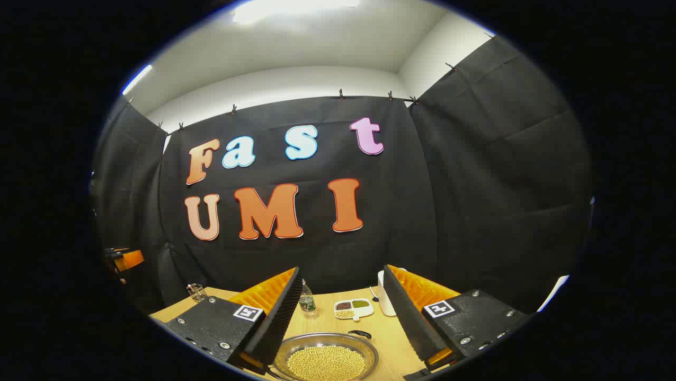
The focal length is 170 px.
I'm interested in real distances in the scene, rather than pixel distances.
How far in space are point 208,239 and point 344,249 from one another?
0.804 meters

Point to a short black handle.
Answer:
(359, 333)

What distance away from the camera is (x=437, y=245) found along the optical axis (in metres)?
0.931

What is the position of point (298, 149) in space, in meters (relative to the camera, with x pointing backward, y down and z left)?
(-0.926, -0.268, 0.229)

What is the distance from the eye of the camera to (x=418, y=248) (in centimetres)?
92.2

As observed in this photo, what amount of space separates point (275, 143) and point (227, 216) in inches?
21.40

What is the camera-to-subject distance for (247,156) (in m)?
0.863

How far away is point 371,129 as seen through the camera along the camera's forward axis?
41.29 inches

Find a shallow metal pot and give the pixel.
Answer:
[326,360]

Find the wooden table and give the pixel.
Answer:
[394, 339]

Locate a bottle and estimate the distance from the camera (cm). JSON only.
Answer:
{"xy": [307, 303], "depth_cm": 49.3}

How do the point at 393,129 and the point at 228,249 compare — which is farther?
the point at 393,129

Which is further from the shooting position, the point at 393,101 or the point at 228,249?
the point at 393,101

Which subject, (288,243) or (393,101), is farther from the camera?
(393,101)

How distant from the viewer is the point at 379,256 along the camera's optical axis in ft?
2.919

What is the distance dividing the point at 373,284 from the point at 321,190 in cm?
70.2

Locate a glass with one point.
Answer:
(195, 291)

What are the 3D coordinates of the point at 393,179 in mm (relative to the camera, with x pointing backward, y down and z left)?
(-1003, -81, -345)

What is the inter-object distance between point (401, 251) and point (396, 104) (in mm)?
1259

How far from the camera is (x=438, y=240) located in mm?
926

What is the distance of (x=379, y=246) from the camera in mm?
898

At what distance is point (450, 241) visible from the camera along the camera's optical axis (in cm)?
83.7
